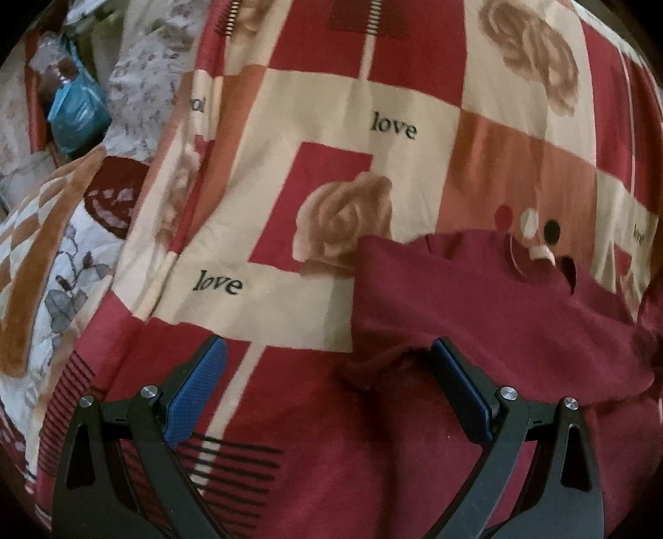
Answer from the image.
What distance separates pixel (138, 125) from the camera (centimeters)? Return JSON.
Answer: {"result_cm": 35.5}
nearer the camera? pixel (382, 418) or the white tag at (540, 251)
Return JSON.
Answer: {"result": "pixel (382, 418)"}
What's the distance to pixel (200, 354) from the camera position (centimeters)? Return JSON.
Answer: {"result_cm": 9.1}
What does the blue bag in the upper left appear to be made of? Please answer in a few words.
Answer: Thin plastic
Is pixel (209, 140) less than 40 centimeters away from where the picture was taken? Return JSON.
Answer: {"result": true}
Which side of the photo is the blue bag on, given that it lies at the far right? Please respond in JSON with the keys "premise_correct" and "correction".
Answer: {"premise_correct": false, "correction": "The blue bag is at the upper left of the photo, not at the far right."}
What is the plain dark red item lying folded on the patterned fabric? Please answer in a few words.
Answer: A piece of clothing
